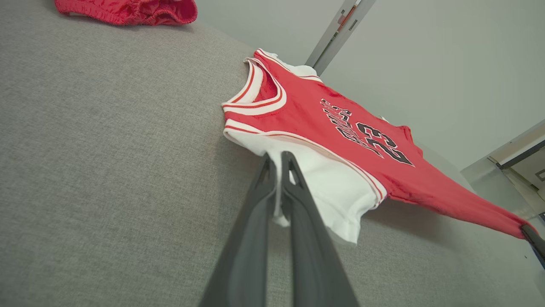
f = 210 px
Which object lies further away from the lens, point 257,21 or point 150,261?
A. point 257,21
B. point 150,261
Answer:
A
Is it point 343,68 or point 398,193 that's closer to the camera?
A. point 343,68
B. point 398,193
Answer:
B
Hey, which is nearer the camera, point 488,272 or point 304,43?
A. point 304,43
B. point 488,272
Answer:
B
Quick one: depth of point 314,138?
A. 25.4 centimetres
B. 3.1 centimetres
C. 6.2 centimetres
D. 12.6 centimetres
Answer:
A
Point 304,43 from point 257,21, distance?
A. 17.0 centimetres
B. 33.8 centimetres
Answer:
A
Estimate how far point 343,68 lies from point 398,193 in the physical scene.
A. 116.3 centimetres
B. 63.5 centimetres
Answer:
B
